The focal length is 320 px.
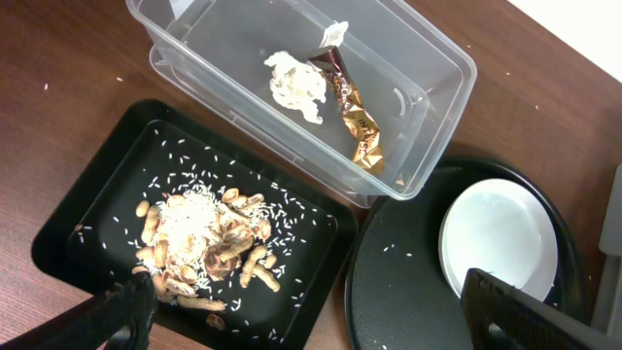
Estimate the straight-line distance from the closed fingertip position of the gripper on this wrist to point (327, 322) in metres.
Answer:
0.310

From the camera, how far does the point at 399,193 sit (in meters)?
0.304

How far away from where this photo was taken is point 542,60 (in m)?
0.523

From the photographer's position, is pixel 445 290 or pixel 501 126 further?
pixel 501 126

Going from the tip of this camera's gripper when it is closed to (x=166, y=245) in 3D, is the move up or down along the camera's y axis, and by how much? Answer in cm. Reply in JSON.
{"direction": "down", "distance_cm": 4.0}

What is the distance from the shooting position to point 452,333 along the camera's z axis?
40.7 centimetres

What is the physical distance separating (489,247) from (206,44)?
0.457 meters

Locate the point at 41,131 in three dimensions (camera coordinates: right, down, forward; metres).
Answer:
(-0.277, -0.045, 0.320)

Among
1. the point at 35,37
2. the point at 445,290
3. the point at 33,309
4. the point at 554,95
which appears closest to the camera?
the point at 33,309

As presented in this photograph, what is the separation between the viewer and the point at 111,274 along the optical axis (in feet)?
1.038

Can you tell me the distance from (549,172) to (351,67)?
1.173ft

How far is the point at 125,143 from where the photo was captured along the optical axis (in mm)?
328

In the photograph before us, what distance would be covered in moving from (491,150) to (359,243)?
0.839 ft

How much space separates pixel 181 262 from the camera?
0.331m

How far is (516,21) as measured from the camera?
52.0 centimetres

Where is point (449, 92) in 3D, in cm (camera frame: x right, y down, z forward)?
(16.1, -9.7, 36.7)

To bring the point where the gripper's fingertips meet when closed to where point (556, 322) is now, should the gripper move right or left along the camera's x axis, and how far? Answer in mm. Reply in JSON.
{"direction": "right", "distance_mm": 50}

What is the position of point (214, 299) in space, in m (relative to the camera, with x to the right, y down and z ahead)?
(-0.105, 0.134, 0.338)

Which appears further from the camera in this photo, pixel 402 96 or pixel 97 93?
pixel 402 96

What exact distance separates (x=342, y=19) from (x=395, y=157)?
0.619 ft

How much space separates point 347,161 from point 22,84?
1.123 feet

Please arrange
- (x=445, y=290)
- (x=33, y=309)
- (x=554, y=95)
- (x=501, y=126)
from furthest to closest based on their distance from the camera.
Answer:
(x=554, y=95) > (x=501, y=126) > (x=445, y=290) > (x=33, y=309)

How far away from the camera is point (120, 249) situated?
1.054ft

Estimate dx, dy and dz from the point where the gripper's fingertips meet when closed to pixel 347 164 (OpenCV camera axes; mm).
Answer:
(34, -44, 198)

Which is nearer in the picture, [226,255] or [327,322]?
[226,255]

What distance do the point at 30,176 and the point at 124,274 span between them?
13.5 centimetres

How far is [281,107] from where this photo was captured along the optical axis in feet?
1.255
